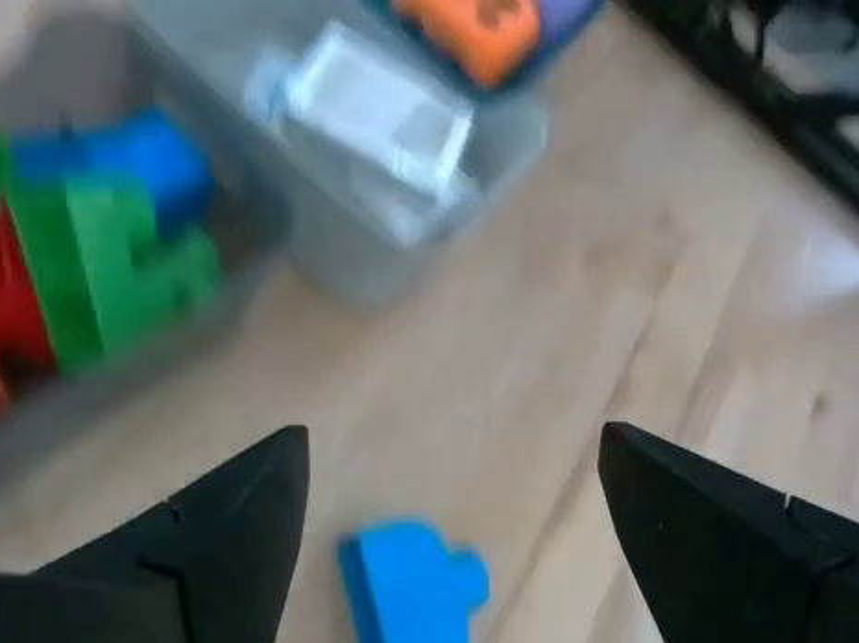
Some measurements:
planar TCP move to the blue brick - Left by 5 millimeters and down by 126 millimeters.
depth to the blue brick - 246 millimeters.
